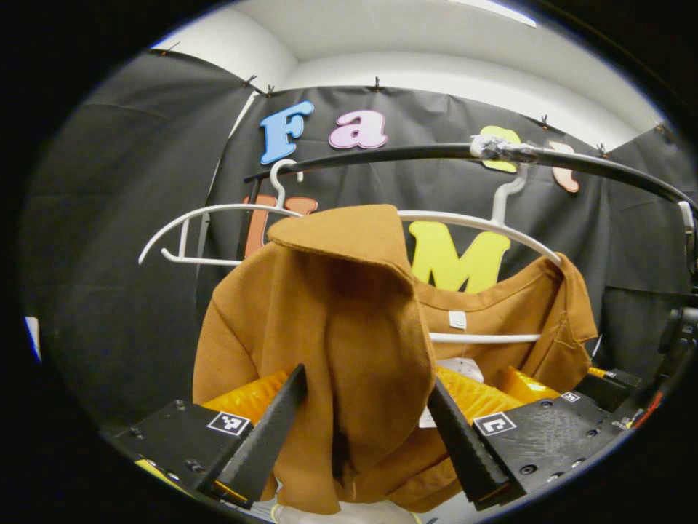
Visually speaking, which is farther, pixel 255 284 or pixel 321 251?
pixel 255 284

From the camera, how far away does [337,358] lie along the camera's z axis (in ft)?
0.431

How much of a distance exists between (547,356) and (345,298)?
0.186 metres

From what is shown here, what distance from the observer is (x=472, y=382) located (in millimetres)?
98

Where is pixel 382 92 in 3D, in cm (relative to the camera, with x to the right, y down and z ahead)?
(12.4, -85.1, 75.6)

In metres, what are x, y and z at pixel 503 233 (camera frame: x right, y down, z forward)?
(0.113, -0.024, 0.143)

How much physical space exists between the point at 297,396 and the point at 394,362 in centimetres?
6.1

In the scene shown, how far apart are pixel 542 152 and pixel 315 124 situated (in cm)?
93.9

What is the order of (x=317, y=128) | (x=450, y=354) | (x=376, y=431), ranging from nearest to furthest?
(x=376, y=431), (x=450, y=354), (x=317, y=128)

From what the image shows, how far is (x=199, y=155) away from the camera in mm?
715

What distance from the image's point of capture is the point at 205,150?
732mm

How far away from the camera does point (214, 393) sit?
12.3cm

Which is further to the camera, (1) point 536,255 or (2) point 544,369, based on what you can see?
(1) point 536,255

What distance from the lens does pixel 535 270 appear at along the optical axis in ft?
0.521

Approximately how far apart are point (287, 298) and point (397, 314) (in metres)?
0.063

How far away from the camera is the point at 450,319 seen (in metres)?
0.177

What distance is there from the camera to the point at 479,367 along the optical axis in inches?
6.87

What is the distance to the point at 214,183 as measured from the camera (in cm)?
83.8

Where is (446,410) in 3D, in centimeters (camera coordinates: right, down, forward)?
(4.4, 8.0, 8.2)

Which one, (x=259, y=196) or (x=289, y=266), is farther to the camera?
(x=259, y=196)

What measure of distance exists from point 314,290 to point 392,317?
0.048 metres

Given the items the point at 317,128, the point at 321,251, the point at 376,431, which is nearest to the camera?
the point at 321,251

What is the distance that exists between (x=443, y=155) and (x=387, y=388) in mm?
208
